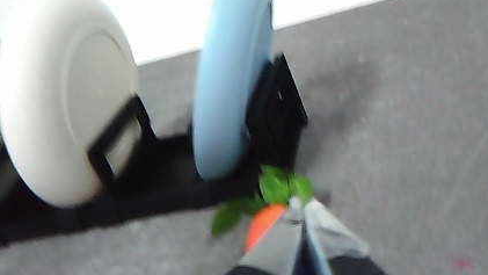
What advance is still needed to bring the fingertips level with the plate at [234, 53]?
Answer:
Around 23.9 cm forward.
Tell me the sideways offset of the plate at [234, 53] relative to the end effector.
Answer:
4.8 cm left.
